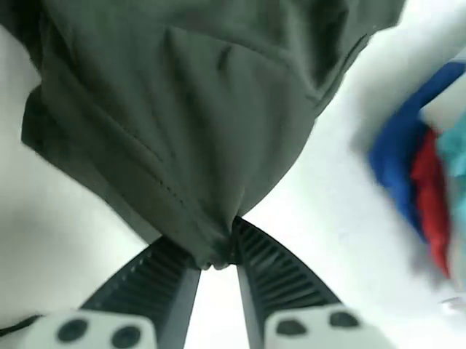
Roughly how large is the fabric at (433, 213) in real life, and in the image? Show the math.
Physical size: about 7.5 cm
Endpoints: (422, 144), (442, 269)
Size in pixels = sqrt((442 - 422)^2 + (269 - 144)^2) = 127 px
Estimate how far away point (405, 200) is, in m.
0.186
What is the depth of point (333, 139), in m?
0.202
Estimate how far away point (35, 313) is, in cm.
17.6
